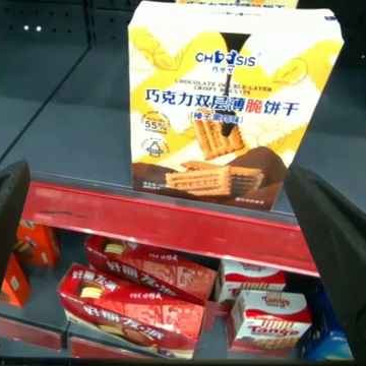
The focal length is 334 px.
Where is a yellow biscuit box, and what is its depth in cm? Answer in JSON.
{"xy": [229, 103], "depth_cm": 20.0}
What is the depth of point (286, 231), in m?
0.253
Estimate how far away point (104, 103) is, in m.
0.378
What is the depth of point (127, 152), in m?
0.316
